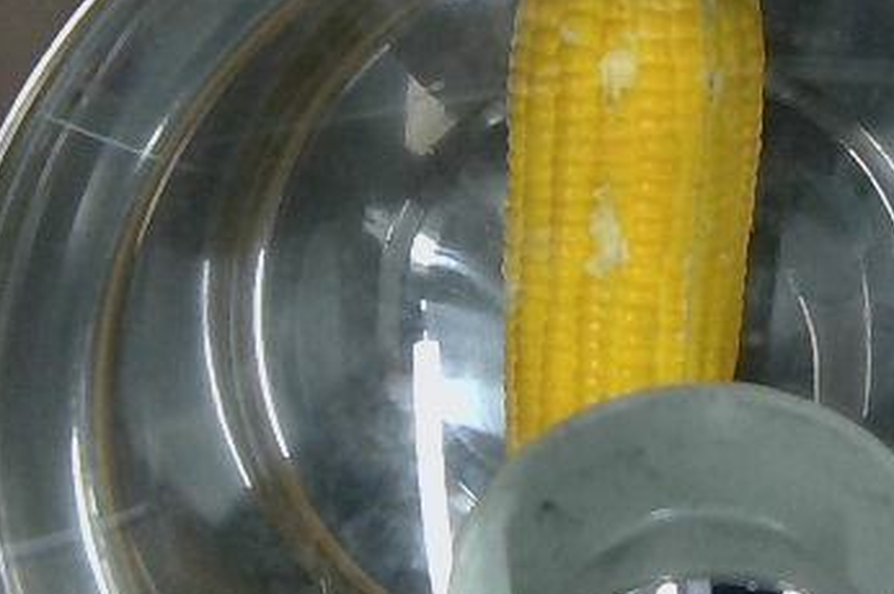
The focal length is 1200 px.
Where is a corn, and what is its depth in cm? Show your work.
Location: (636, 89)
Edge pixels: (509, 192), (752, 199)
Size in the image = √((752 - 509)² + (199 - 192)²) = 243 px
True size ≈ 4.9 cm
Depth = focal length × true size / size in the image = 1200 × 4.9 / 243 = 24.2 cm
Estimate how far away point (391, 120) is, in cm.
27.2
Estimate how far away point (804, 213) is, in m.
0.30
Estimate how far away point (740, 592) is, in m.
0.14
